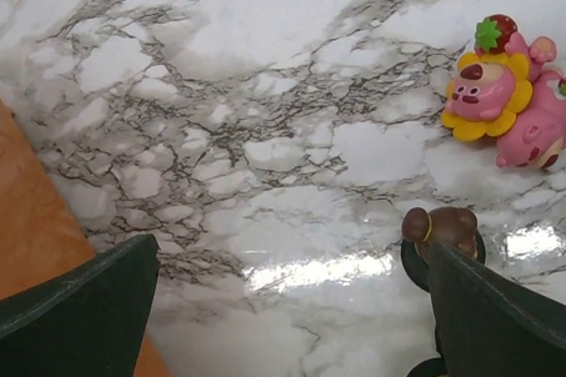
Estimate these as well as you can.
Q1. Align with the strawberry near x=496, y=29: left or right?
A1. In this image, the strawberry near x=496, y=29 sits on the gripper's right.

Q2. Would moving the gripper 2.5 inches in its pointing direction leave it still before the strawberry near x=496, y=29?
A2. yes

